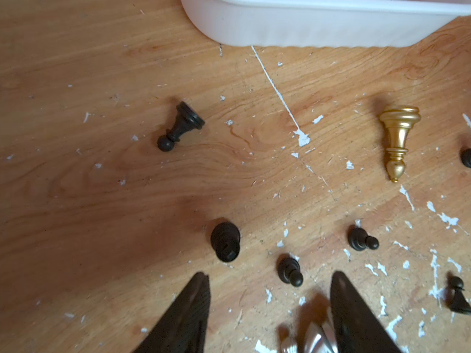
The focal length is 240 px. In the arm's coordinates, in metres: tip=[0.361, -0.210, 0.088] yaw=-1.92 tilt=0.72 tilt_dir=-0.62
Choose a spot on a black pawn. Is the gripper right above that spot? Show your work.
Black pawn: at (289, 271)
Spot straight below the gripper: (244, 251)
Gap right in the image: about 0.027 m
Gap up in the image: about -0.010 m
Image right, in the arm's axes = (cos(yaw), sin(yaw)) = (cos(-1.92), sin(-1.92)) = (-0.342, -0.940)
Image up, in the arm's axes = (-sin(yaw), cos(yaw)) = (0.940, -0.342)
Move = gap right * image right + gap up * image up = 0.027 * (-0.342, -0.940) + (-0.010) * (0.940, -0.342) = (-0.019, -0.022) m
Target = tip + move = (0.361, -0.210) + (-0.019, -0.022) = (0.342, -0.232) m
Distance to move = sqrt((-0.019)^2 + (-0.022)^2) = 0.029 m
Lined up (within 0.02 m)? 0.029 >= 0.02, so no
